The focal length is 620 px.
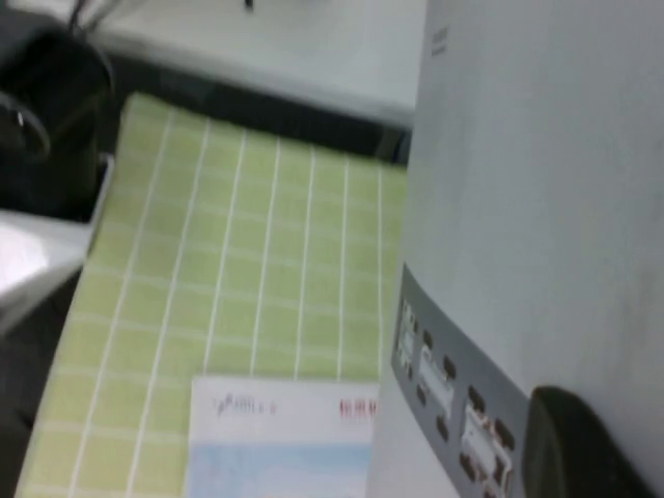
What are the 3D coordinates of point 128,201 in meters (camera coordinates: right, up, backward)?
(-0.192, 0.054, -0.617)

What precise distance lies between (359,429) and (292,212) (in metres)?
0.237

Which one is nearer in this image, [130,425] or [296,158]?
[130,425]

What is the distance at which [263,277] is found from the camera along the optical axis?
0.614 meters

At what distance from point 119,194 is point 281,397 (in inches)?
10.07

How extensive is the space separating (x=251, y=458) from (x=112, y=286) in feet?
0.644

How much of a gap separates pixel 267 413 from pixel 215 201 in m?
0.227

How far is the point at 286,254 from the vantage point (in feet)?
2.089

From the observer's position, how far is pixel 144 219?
24.05 inches

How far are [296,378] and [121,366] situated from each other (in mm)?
151

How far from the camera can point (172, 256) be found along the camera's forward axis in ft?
1.961

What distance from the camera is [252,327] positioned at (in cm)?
58.2

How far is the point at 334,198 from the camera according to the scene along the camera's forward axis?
0.695m

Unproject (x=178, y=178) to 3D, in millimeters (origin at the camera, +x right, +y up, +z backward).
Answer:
(-149, 80, -647)

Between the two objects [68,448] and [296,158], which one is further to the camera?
[296,158]

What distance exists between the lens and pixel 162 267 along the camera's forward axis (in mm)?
589

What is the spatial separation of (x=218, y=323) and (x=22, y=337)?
162 millimetres

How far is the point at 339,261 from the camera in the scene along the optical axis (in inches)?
25.67

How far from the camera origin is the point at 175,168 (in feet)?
2.143

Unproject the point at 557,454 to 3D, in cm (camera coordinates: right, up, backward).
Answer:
(3.3, -2.8, -9.0)

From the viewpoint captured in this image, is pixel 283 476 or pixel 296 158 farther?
pixel 296 158
